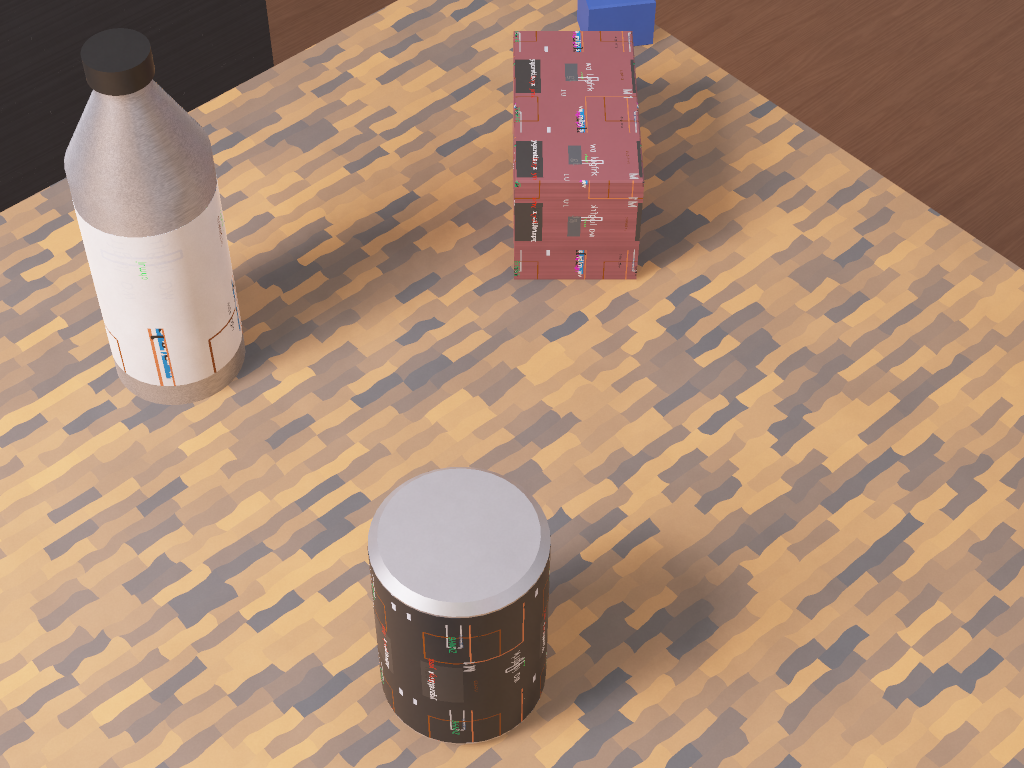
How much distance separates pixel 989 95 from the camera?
2.001 meters

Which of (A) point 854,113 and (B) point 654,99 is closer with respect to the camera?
(B) point 654,99

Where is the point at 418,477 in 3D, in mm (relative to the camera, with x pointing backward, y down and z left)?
(-724, 39, 39)

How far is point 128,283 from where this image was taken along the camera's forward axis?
823 millimetres

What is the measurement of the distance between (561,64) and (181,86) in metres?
0.637

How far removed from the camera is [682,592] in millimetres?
818

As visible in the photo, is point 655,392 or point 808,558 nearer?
point 808,558

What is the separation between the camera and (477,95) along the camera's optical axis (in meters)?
1.046

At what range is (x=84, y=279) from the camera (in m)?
0.946

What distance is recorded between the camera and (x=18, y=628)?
80.3 cm

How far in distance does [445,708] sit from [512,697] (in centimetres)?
2.9

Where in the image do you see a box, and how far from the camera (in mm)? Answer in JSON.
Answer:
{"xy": [576, 156], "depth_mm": 904}

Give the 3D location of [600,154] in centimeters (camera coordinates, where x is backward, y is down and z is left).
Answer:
(-90.5, -11.9, -4.6)

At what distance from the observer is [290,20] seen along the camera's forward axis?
208.4 centimetres

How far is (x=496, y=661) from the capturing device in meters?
0.715

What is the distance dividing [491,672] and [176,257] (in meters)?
0.249

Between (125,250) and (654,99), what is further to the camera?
(654,99)

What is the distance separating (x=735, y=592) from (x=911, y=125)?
1262 mm
